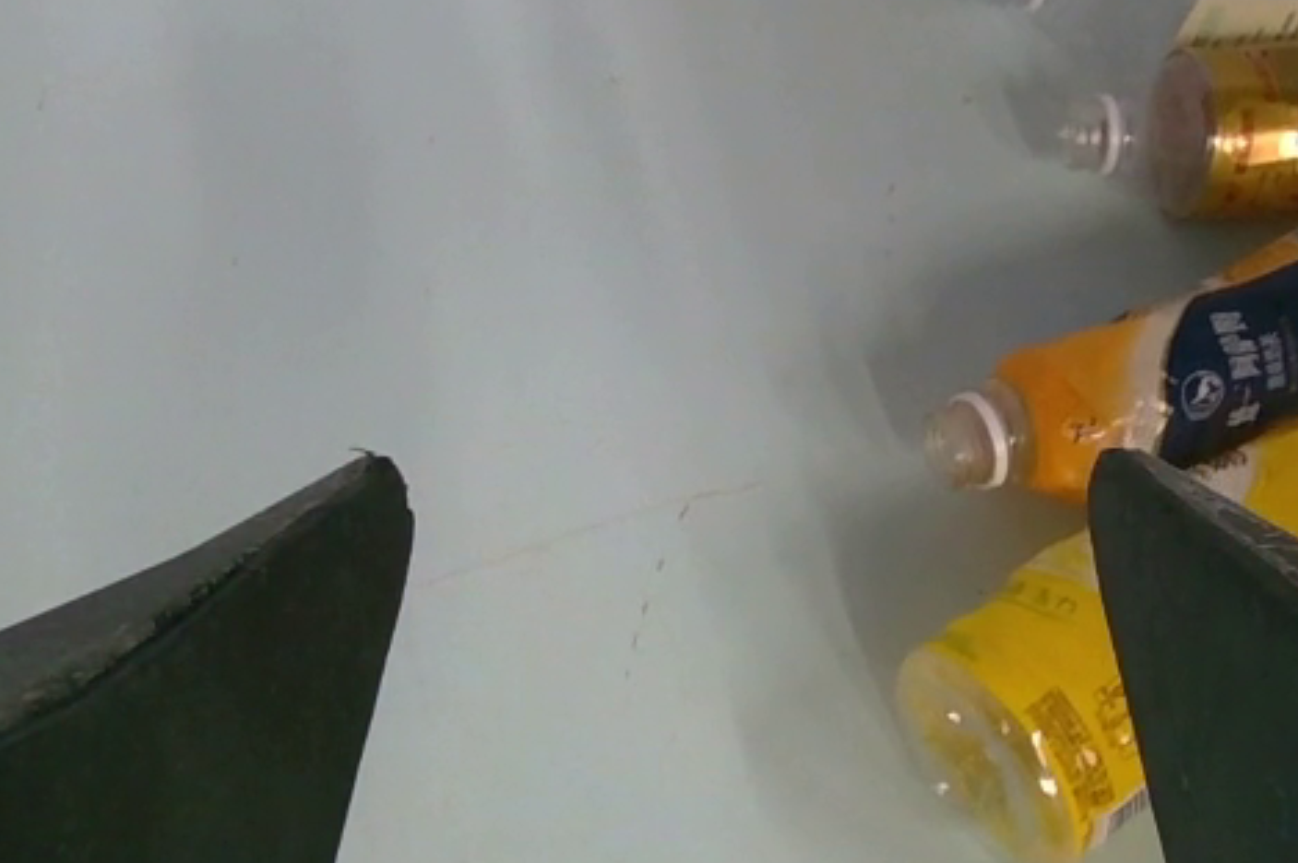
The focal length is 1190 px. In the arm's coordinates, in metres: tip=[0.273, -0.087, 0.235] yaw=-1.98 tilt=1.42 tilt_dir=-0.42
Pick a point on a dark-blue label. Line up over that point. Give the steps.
Dark-blue label: at (1288, 338)
Where the gripper would land: (696, 801)
Error right in the picture ~ 0.183 m
Error up in the picture ~ 0.131 m
Picture right, in the arm's axes = (cos(yaw), sin(yaw)) = (cos(-1.98), sin(-1.98)) = (-0.398, -0.917)
Picture up, in the arm's axes = (-sin(yaw), cos(yaw)) = (0.917, -0.398)
Move = error right * picture right + error up * picture up = 0.183 * (-0.398, -0.917) + 0.131 * (0.917, -0.398) = (0.047, -0.220) m
Target = tip + move = (0.273, -0.087) + (0.047, -0.220) = (0.320, -0.307) m
Distance to move = sqrt(0.047**2 + (-0.220)**2) = 0.225 m
Lined up to begin with (within 0.02 m)? 0.225 >= 0.02, so no
